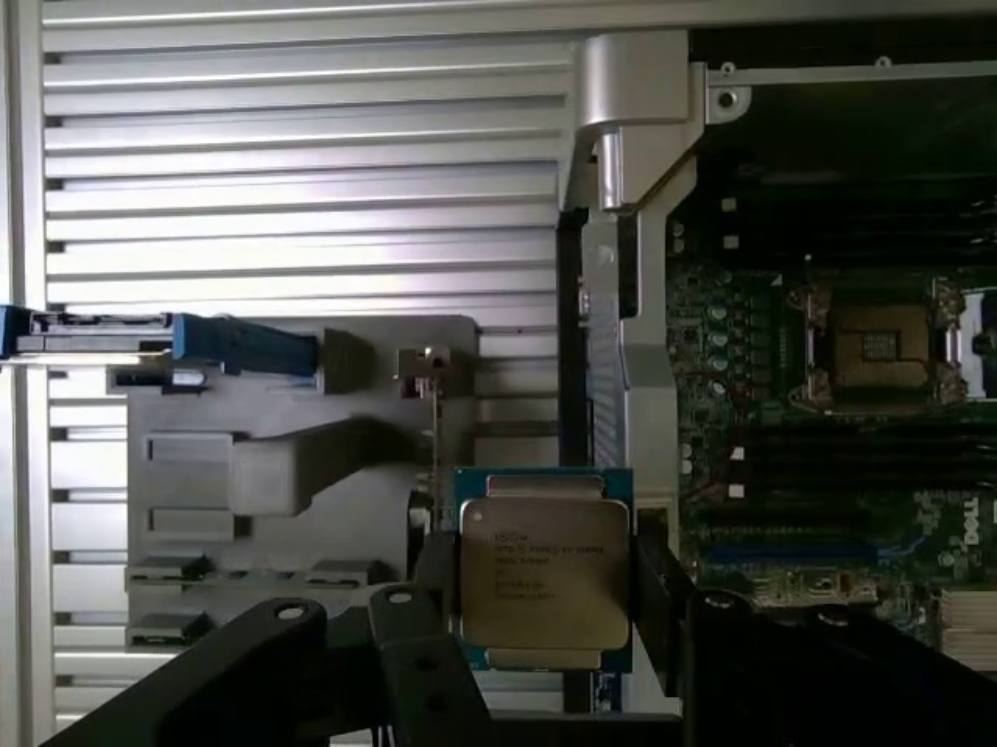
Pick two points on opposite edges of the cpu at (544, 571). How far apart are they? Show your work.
Real size: about 4.4 cm
Edges: (544, 470), (544, 668)
Size in pixels = 668 - 470 = 198 px
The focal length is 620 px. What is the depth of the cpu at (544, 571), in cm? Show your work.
Depth = focal length * real size / size in pixels = 620 * 4.4 / 198 = 13.8 cm
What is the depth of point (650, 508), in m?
0.200
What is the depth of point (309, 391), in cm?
33.8
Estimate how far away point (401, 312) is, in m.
0.373
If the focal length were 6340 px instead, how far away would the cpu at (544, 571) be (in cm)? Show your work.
Depth = focal length * real size / size in pixels = 6340 * 4.4 / 198 = 140.9 cm
